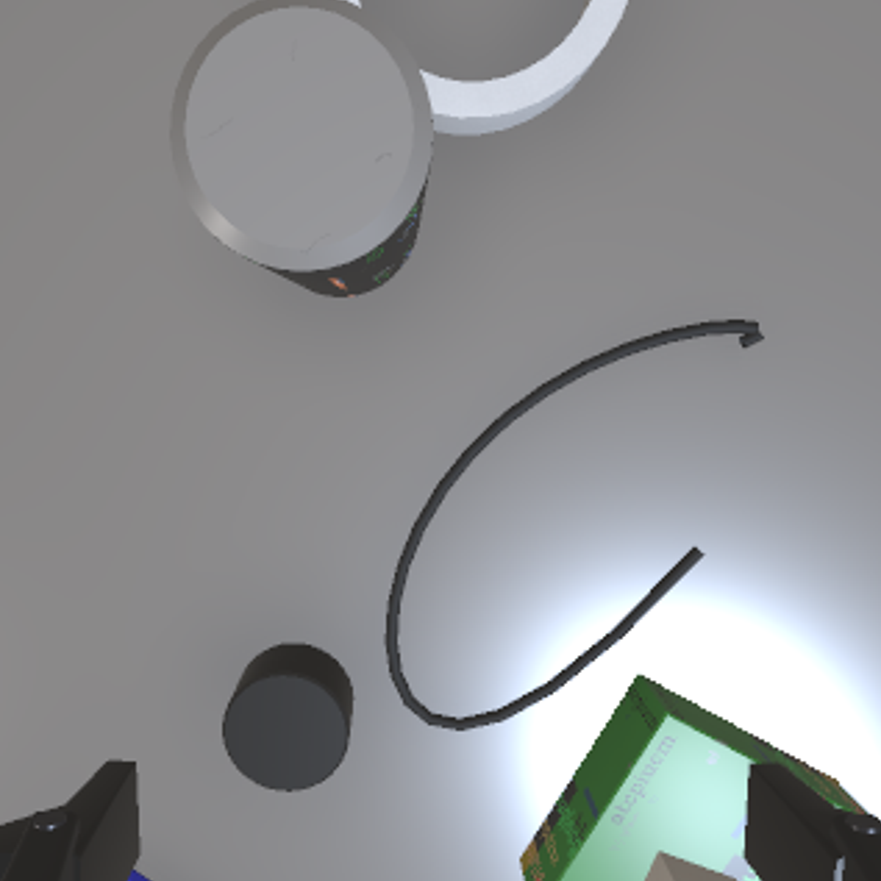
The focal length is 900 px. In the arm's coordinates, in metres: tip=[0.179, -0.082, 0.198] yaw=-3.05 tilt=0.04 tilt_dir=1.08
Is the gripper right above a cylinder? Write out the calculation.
Cylinder: at (290, 718)
Where the gripper would land: (418, 558)
Gap right in the image ≈ -0.044 m
Gap up in the image ≈ -0.047 m
Image right, in the arm's axes = (cos(yaw), sin(yaw)) = (cos(-3.05), sin(-3.05)) = (-0.996, -0.091)
Image up, in the arm's axes = (-sin(yaw), cos(yaw)) = (0.091, -0.996)
Move = gap right × image right + gap up × image up = -0.044 × (-0.996, -0.091) + (-0.047) × (0.091, -0.996) = (0.040, 0.051) m
Target = tip + move = (0.179, -0.082) + (0.040, 0.051) = (0.219, -0.031) m
Length of the move = √(0.040² + 0.051²) = 0.065 m
Lined up (within 0.02 m)? 0.065 ≥ 0.02, so no
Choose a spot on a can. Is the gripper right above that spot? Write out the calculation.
Can: at (307, 140)
Where the gripper would land: (418, 558)
Gap right in the image ≈ -0.024 m
Gap up in the image ≈ 0.118 m
Image right, in the arm's axes = (cos(yaw), sin(yaw)) = (cos(-3.05), sin(-3.05)) = (-0.996, -0.091)
Image up, in the arm's axes = (-sin(yaw), cos(yaw)) = (0.091, -0.996)
Move = gap right × image right + gap up × image up = -0.024 × (-0.996, -0.091) + 0.118 × (0.091, -0.996) = (0.035, -0.115) m
Target = tip + move = (0.179, -0.082) + (0.035, -0.115) = (0.214, -0.197) m
Length of the move = √(0.035² + (-0.115)²) = 0.120 m
Lined up (within 0.02 m)? 0.120 ≥ 0.02, so no
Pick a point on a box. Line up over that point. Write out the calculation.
Box: at (671, 807)
Where the gripper would land: (418, 558)
Gap right in the image ≈ 0.084 m
Gap up in the image ≈ -0.076 m
Image right, in the arm's axes = (cos(yaw), sin(yaw)) = (cos(-3.05), sin(-3.05)) = (-0.996, -0.091)
Image up, in the arm's axes = (-sin(yaw), cos(yaw)) = (0.091, -0.996)
Move = gap right × image right + gap up × image up = 0.084 × (-0.996, -0.091) + (-0.076) × (0.091, -0.996) = (-0.091, 0.068) m
Target = tip + move = (0.179, -0.082) + (-0.091, 0.068) = (0.088, -0.014) m
Length of the move = √((-0.091)² + 0.068²) = 0.114 m
Lined up to begin with (within 0.02 m)? 0.114 ≥ 0.02, so no
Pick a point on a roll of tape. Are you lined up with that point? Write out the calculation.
Roll of tape: at (526, 87)
Where the gripper would land: (418, 558)
Gap right in the image ≈ 0.033 m
Gap up in the image ≈ 0.155 m
Image right, in the arm's axes = (cos(yaw), sin(yaw)) = (cos(-3.05), sin(-3.05)) = (-0.996, -0.091)
Image up, in the arm's axes = (-sin(yaw), cos(yaw)) = (0.091, -0.996)
Move = gap right × image right + gap up × image up = 0.033 × (-0.996, -0.091) + 0.155 × (0.091, -0.996) = (-0.019, -0.157) m
Target = tip + move = (0.179, -0.082) + (-0.019, -0.157) = (0.160, -0.239) m
Length of the move = √((-0.019)² + (-0.157)²) = 0.158 m
Lined up (within 0.02 m)? 0.158 ≥ 0.02, so no
